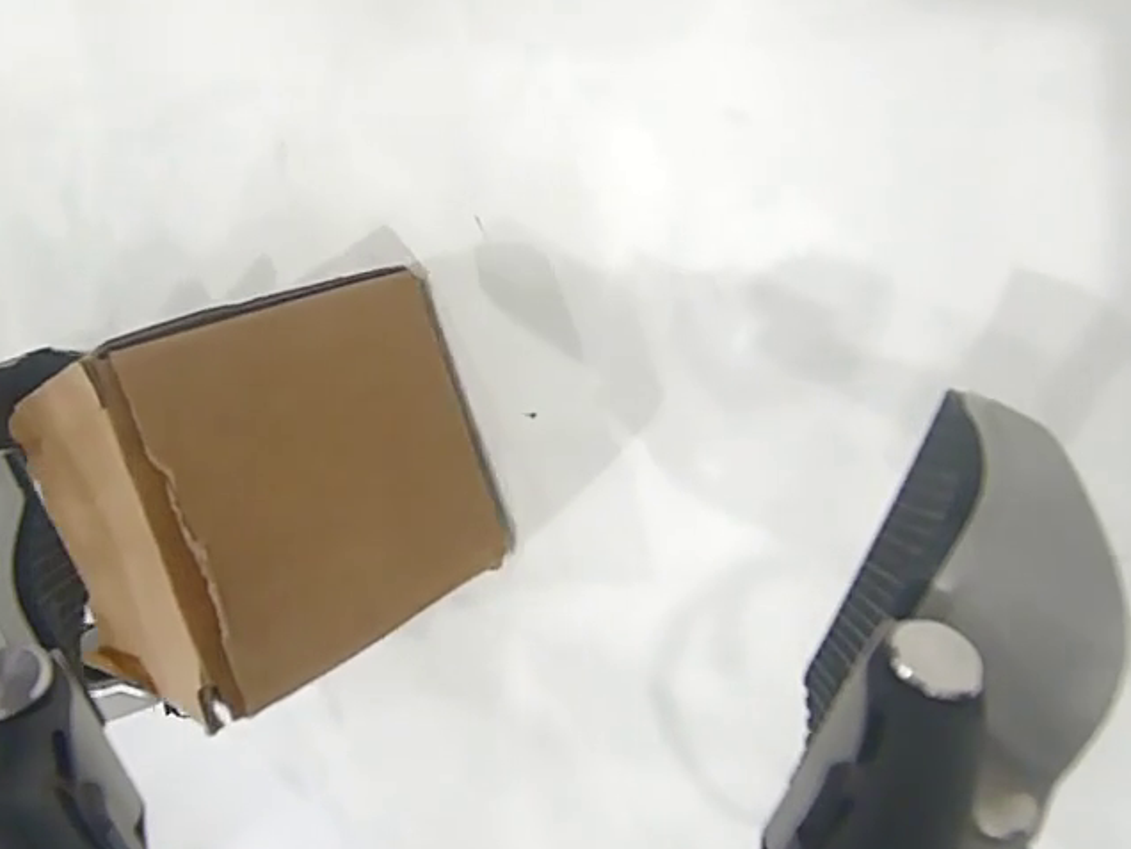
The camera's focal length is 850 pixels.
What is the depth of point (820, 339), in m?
0.149
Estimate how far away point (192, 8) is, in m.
0.248
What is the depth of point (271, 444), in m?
0.182
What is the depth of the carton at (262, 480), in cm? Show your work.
Actual size ≈ 8.4 cm
Opposite edges: (202, 311), (330, 670)
Size in the image = √((330 − 202)² + (670 − 311)²) = 381 px
Distance = focal length × actual size ÷ size in the image = 850 × 8.4 ÷ 381 = 18.7 cm
